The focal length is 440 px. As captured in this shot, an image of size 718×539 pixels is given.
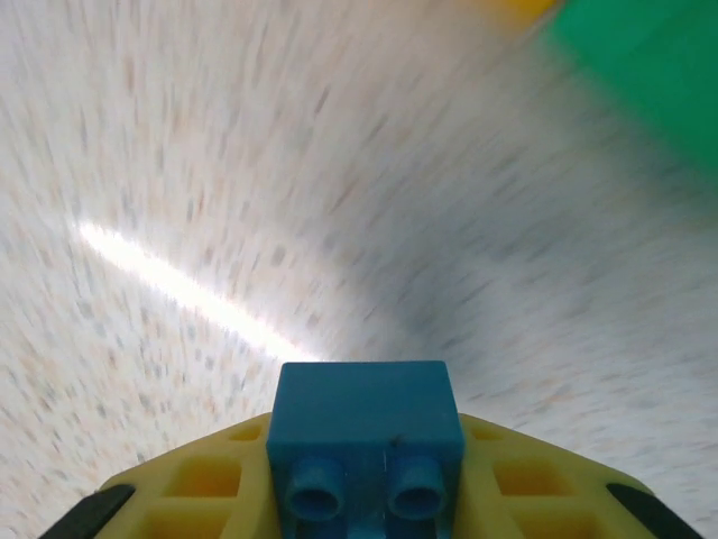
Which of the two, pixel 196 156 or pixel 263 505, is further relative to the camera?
pixel 196 156

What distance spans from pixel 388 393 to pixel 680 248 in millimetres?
112

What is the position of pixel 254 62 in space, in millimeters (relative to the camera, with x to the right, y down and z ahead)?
(-31, -61, 126)

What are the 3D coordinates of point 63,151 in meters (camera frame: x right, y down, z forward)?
(-0.092, -0.038, 0.135)

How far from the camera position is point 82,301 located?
14.8 centimetres

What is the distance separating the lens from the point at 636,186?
0.13 metres

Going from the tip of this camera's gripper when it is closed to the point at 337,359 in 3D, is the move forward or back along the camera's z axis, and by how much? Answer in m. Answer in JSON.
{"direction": "forward", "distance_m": 0.057}

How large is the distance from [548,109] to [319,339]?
100 millimetres

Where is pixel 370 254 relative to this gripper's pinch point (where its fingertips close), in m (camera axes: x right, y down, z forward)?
(0.002, -0.041, 0.046)

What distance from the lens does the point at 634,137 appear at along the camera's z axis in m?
0.13

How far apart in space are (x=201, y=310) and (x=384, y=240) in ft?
0.21

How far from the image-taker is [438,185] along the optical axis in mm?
133

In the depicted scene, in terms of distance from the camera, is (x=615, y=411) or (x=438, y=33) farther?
(x=615, y=411)

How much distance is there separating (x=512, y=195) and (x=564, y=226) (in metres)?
0.02

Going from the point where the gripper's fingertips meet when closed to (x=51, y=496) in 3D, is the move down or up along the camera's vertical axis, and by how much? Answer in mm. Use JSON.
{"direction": "down", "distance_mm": 53}

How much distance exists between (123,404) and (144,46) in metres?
0.12

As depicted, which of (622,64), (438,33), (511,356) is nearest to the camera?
(622,64)

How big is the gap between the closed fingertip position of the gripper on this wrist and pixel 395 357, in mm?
57

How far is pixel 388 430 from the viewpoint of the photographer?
0.07m

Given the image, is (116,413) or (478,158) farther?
(116,413)

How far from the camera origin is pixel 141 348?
0.499ft

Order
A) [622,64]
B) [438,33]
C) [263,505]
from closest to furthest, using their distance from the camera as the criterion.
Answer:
[263,505] < [622,64] < [438,33]

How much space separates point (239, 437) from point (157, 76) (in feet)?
0.35

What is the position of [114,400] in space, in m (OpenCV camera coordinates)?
(-0.089, 0.046, 0.158)

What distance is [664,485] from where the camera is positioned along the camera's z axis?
0.516 feet

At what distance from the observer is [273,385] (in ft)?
0.50

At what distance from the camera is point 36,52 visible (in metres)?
0.13
